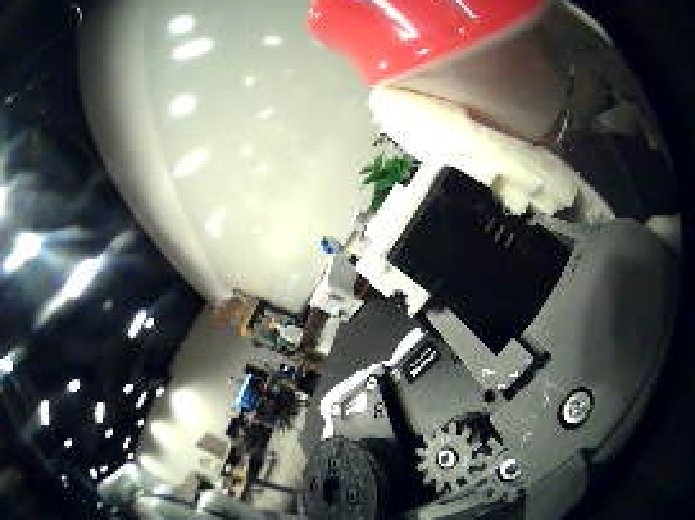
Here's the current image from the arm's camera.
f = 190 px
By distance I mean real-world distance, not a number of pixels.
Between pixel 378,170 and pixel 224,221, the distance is 1.192 meters.
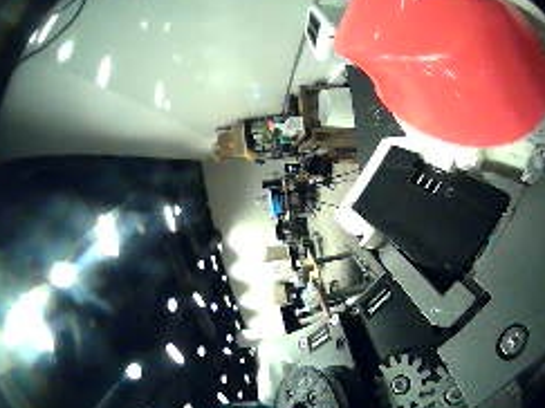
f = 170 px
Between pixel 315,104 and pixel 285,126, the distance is 0.320 meters.
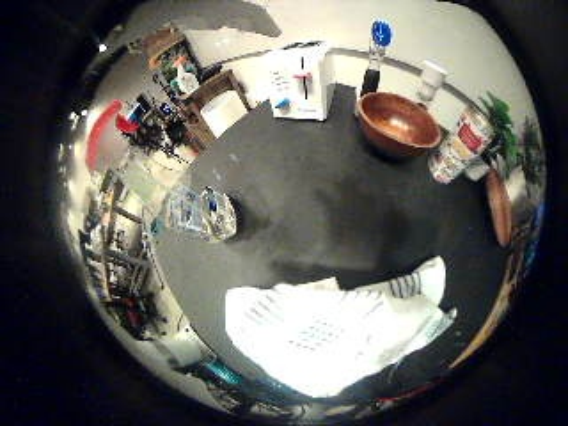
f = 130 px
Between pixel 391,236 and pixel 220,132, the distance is 1.019 meters.
